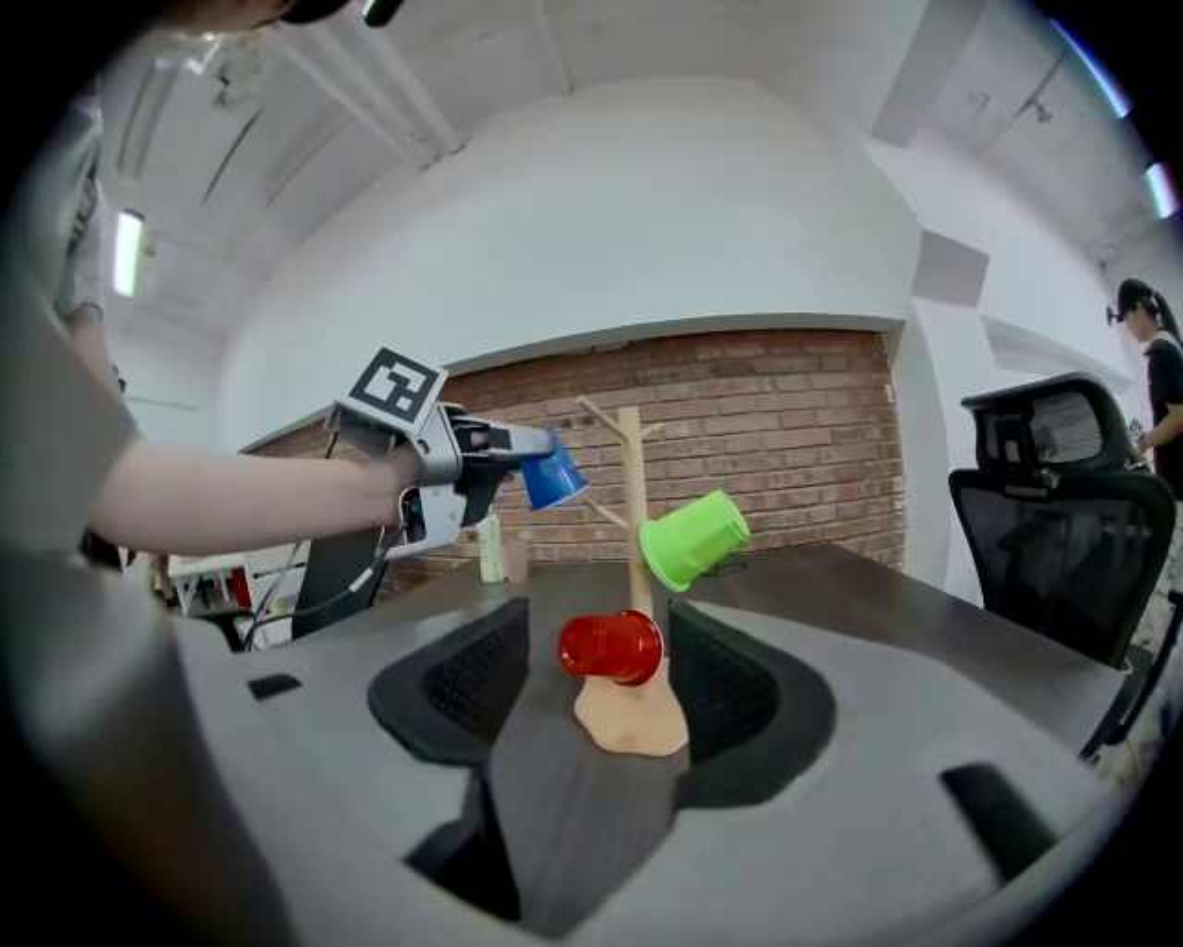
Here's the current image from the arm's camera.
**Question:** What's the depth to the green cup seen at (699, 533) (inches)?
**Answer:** 8.4

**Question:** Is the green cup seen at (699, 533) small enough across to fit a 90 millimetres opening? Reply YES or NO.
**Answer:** YES.

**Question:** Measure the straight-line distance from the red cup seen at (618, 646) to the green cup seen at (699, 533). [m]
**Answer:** 0.113

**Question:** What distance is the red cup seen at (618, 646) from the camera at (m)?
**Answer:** 0.202

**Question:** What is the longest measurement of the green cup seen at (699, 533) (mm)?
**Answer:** 86

